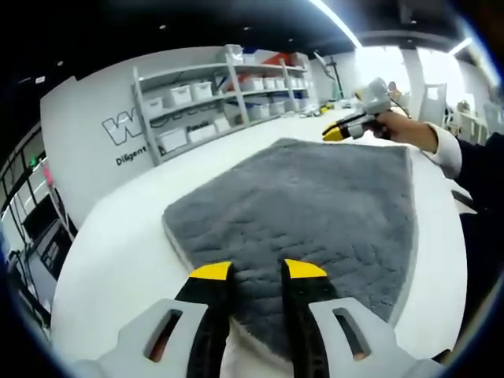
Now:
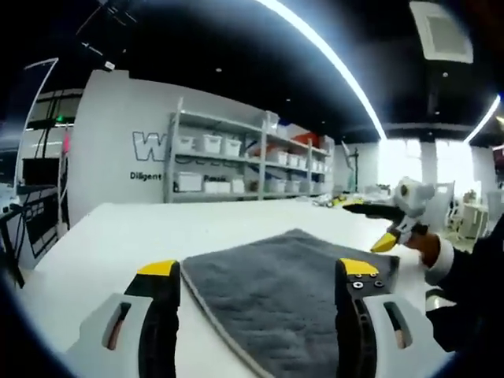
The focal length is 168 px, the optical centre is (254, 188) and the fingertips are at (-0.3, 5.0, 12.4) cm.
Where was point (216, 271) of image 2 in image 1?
[194, 209]
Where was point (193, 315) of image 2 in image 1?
[173, 268]
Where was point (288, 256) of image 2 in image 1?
[275, 166]
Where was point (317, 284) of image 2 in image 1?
[313, 189]
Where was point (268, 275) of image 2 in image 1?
[251, 193]
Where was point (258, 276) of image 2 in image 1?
[240, 198]
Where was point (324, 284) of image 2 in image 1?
[322, 187]
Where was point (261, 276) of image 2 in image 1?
[244, 197]
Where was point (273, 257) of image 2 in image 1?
[258, 173]
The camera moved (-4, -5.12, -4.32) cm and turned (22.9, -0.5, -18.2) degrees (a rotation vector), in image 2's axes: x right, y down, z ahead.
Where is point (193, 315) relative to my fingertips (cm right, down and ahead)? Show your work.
Same point in image 1: (173, 268)
Lens distortion: significant, but it mostly cancels in the depth
Without the rotation = (173, 268) rotated by (-22.9, 0.5, 18.2) degrees = (111, 330)
Disparity in x = 111 − 193 = -82 px
Pixels from centre = 111 − 254 = -143 px
Depth = (focal length × move right − pixels from centre × move ahead) ÷ disparity = (168 × (-4) − (-143) × (-4.32)) ÷ (-82) = (-672 − 617.76) ÷ (-82) = -1289.76 ÷ (-82) = 15.7 cm
Right of the camera ≈ -7.9 cm
Down from the camera ≈ 16.2 cm
Offset = (right, down, depth) − fingertips = (-7.9, 16.2, 15.7) − (-0.3, 5.0, 12.4) = (-7.6, 11.2, 3.3) cm
Between the fingers? no
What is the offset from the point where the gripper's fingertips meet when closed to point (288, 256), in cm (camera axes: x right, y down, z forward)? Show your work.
Same point in image 1: (275, 166)
Lens distortion: too large to triangulate
Depth by eye ≈ 32.1 cm
Right of the camera ≈ 7.0 cm
Down from the camera ≈ 14.0 cm
Offset = (right, down, depth) − fingertips = (7.0, 14.0, 32.1) − (-0.3, 5.0, 12.4) = (7.3, 9.0, 19.7) cm
Between the fingers? no
